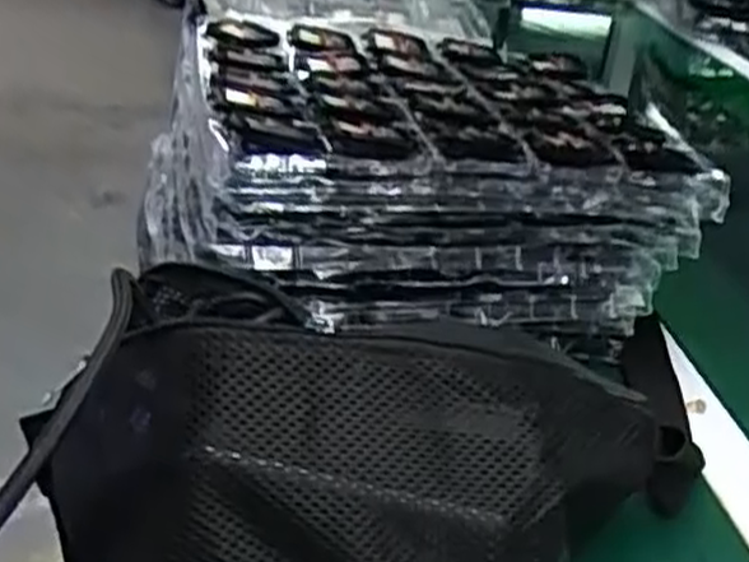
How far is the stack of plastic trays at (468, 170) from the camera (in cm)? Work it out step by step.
Opposite edges: (164, 132), (720, 221)
Real size ≈ 35.8 cm
Apparent size = √((720 − 164)² + (221 − 132)²) = 563 px
Focal length ≈ 970 px
Distance = focal length × real size ÷ apparent size = 970 × 35.8 ÷ 563 = 61.7 cm
